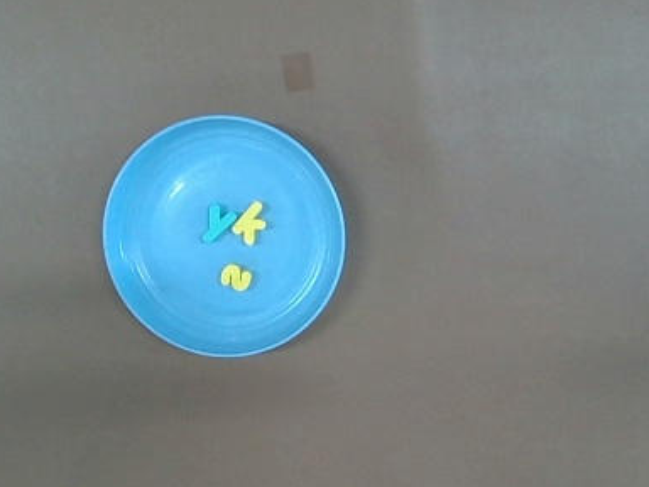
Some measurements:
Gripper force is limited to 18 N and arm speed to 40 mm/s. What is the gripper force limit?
The gripper force limit is 18 N.
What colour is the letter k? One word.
Yellow
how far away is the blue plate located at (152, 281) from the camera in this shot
Roughly 55.3 centimetres.
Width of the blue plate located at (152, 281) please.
Roughly 19.8 centimetres.
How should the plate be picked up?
Grip its rim and keep it level.
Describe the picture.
A round blue plate holding three small letter-shaped pieces, two yellow and one teal, sits on a plain brown surface.
